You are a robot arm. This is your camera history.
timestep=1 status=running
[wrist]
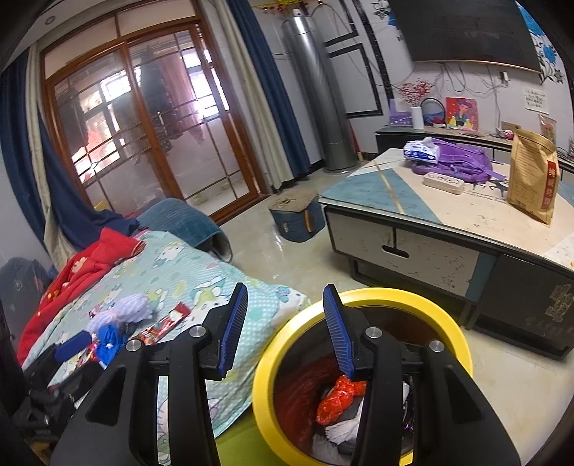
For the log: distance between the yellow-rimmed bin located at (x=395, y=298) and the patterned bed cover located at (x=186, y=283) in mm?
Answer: Roughly 339 mm in a straight line.
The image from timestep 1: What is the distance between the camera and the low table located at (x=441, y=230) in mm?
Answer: Looks like 481 mm.
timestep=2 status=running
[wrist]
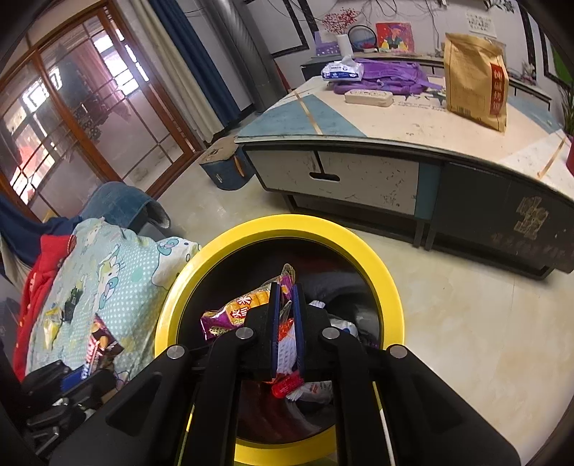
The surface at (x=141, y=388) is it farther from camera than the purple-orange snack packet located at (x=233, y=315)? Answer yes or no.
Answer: No
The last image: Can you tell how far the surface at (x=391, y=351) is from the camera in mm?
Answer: About 65 mm.
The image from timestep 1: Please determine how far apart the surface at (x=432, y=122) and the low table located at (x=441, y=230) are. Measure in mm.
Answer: Approximately 1565 mm.
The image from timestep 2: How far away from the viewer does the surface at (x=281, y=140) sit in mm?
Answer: Somewhere near 606 mm.
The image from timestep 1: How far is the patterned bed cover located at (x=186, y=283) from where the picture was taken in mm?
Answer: Estimated at 357 mm.
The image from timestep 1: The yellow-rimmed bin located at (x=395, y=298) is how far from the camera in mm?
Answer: Looks like 276 mm.
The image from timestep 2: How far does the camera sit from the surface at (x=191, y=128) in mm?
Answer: 1800 mm or so.
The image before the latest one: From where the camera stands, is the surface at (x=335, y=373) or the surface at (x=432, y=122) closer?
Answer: Pretty sure it's the surface at (x=335, y=373).
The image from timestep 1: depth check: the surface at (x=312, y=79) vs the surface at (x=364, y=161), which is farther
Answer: Probably the surface at (x=364, y=161).
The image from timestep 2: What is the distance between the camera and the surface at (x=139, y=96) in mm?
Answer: The camera is 1377 mm from the surface at (x=139, y=96).
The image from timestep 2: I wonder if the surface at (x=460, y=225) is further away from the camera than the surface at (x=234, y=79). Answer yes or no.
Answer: No
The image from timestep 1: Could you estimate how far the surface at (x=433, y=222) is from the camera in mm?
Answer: It's about 503 mm away.
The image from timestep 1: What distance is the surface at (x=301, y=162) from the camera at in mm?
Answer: Roughly 2146 mm from the viewpoint.
